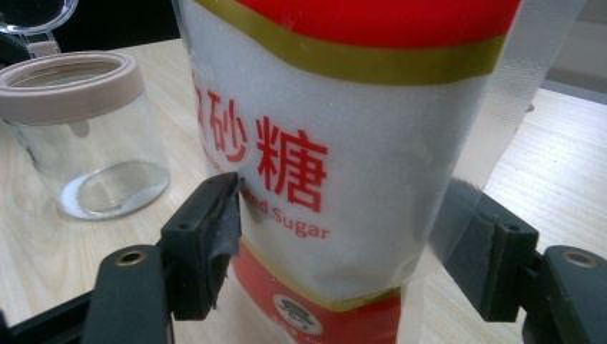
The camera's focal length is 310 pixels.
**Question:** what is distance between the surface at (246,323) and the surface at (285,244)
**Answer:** 10.0 centimeters

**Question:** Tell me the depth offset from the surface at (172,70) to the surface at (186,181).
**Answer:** -20.5 centimeters

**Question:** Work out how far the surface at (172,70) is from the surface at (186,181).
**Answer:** 27.6 centimeters

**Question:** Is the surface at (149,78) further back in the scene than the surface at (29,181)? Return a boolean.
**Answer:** true

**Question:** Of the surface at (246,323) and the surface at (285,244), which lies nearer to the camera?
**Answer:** the surface at (285,244)

